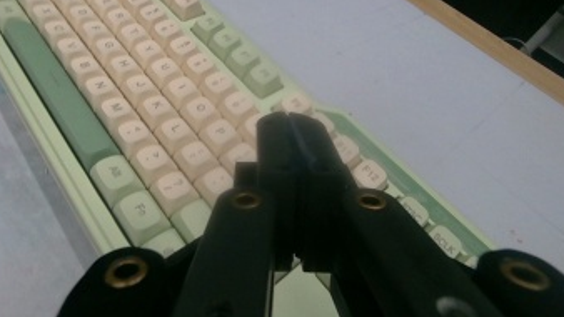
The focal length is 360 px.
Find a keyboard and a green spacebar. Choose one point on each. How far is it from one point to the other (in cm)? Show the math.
Keyboard: at (142, 82), depth ≈ 20.6 cm
Green spacebar: at (85, 134), depth ≈ 18.0 cm
Difference in the image plane ≈ 3.5 cm
Depth difference = 20.6 - 18.0 = 2.6 cm
Distance = √(difference in the image plane² + depth difference²) = √(3.5² + 2.6²) = 4.4 cm
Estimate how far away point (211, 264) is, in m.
0.056
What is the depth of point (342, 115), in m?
0.219
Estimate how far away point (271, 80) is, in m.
0.217
